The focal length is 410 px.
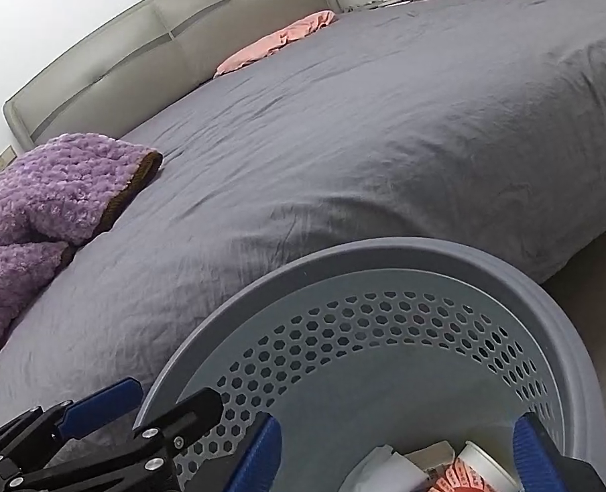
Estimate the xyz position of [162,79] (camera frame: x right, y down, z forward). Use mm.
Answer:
(-774, -895, 1983)

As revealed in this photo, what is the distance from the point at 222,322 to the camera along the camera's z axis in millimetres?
285

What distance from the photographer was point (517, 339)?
0.620ft

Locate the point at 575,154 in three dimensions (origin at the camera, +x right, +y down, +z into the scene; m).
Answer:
(0.327, -0.131, 0.427)

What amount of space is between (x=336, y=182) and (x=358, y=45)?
0.69 meters

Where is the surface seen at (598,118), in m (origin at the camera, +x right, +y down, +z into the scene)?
(0.372, -0.192, 0.428)

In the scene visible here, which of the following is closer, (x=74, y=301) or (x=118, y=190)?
(x=74, y=301)

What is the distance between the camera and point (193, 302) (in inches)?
13.33

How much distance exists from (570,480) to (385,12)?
173.2cm

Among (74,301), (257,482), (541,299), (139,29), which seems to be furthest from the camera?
(139,29)

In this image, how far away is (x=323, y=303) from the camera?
293 mm

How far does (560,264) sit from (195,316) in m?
0.46

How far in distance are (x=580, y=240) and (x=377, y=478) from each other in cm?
41.8

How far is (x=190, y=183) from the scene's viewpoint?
20.66 inches

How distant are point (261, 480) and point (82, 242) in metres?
0.64

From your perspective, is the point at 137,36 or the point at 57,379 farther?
the point at 137,36

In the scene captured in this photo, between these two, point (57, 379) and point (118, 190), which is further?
point (118, 190)

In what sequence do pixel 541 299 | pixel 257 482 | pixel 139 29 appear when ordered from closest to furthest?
pixel 257 482 → pixel 541 299 → pixel 139 29

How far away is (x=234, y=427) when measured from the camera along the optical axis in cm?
29.0

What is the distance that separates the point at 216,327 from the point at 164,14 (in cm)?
221.4

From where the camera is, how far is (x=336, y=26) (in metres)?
1.66

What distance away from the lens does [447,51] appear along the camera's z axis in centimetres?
55.6

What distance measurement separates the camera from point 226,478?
0.274 feet
